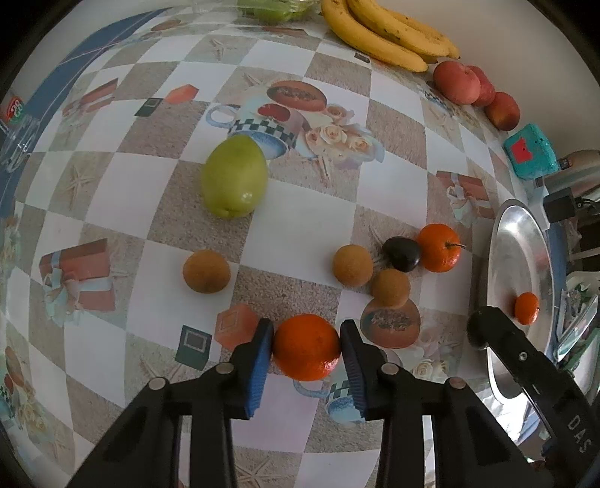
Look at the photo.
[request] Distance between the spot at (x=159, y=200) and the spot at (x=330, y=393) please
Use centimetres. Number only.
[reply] 17.2
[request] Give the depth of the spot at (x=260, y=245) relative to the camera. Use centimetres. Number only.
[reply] 14.0
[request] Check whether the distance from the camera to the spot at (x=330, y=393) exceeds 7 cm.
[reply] yep
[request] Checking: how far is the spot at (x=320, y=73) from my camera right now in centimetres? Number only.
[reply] 17.1
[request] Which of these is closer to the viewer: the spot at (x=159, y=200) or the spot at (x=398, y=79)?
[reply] spot at (x=159, y=200)
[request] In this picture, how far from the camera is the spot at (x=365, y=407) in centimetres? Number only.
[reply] 6.3
